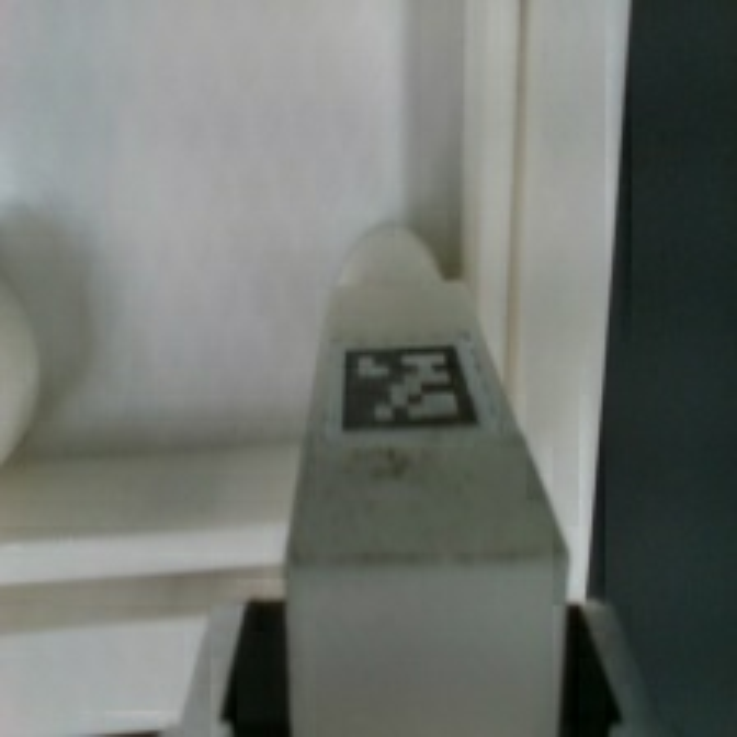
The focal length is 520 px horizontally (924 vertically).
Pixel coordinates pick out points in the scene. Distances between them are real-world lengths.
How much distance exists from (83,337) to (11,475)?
0.03m

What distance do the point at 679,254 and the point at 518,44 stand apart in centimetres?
7.1

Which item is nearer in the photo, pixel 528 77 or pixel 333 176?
pixel 528 77

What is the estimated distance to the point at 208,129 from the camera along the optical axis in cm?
13.3

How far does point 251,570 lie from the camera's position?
129 mm

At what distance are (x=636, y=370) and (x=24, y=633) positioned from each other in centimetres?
16.8

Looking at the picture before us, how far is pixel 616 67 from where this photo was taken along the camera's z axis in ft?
0.35

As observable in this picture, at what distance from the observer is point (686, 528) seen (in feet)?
0.54

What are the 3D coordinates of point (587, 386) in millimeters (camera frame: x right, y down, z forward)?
(50, 3, 121)

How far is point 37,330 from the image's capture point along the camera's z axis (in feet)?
0.46

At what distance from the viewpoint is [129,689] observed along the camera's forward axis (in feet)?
0.44

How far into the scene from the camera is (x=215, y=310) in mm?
142

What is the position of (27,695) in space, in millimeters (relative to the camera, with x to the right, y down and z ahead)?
(-88, 47, 131)

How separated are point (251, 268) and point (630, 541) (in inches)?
4.90

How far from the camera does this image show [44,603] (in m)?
0.13

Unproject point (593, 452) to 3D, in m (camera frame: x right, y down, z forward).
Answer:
(0.053, 0.012, 0.125)

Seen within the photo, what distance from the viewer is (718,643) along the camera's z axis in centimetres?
17.3

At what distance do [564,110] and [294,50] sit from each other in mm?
65

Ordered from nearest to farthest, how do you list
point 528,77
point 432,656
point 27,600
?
point 432,656 < point 528,77 < point 27,600

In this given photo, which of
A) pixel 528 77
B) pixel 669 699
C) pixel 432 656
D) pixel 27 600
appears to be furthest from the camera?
pixel 669 699

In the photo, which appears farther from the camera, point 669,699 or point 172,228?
point 669,699

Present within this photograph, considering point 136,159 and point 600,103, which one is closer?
point 600,103

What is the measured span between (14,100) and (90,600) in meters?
0.07
